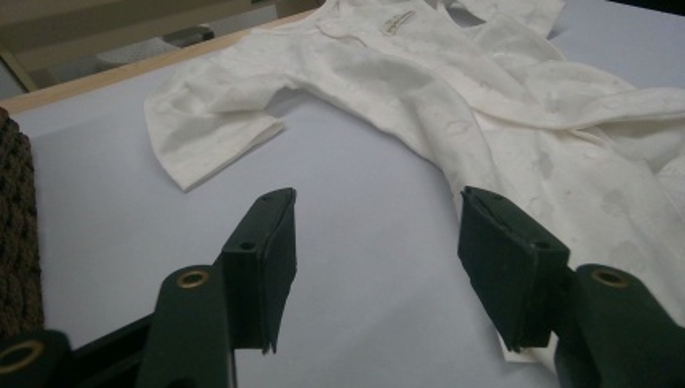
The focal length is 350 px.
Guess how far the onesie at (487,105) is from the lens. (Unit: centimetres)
Its depth is about 26.2 cm.
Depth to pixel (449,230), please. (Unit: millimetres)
The depth is 185 mm.
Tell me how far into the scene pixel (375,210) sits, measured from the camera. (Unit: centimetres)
That's 19.8 cm.
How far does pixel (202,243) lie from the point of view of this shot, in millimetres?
I'd estimate 190 mm.
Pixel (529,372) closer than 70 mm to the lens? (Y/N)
N
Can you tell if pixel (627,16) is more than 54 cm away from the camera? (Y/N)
N
